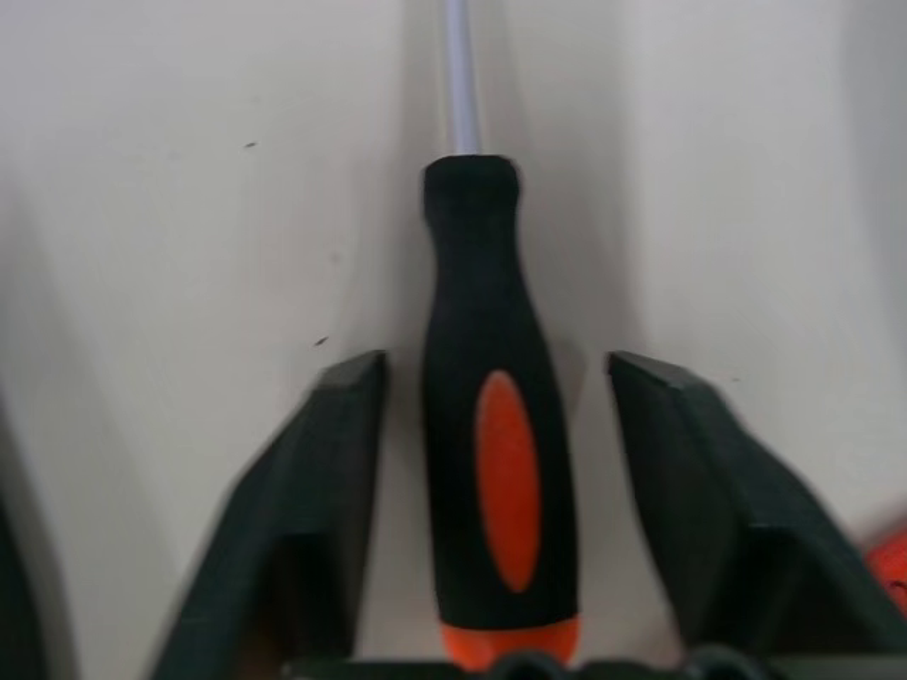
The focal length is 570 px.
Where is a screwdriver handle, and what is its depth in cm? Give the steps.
Location: (496, 427)
Endpoints: (425, 415), (562, 406)
Apparent span = sqrt((562 - 425)^2 + (415 - 406)^2) = 137 px
True span ≈ 2.2 cm
Depth = focal length * true span / apparent span = 570 * 2.2 / 137 = 9.2 cm
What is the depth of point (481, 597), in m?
0.09
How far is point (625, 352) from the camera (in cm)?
10.5
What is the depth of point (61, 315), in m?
0.10
